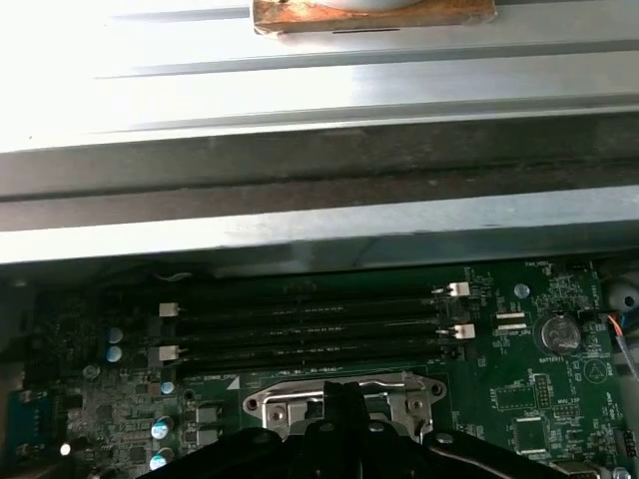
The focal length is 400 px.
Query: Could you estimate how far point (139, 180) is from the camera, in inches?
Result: 2.5in.
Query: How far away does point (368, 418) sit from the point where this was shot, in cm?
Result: 11.8cm.
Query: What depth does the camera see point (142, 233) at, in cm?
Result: 6.3cm.
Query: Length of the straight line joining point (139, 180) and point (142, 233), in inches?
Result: 0.3in.
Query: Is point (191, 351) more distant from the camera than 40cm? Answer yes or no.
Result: No.
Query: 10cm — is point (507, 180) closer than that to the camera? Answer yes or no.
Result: Yes.
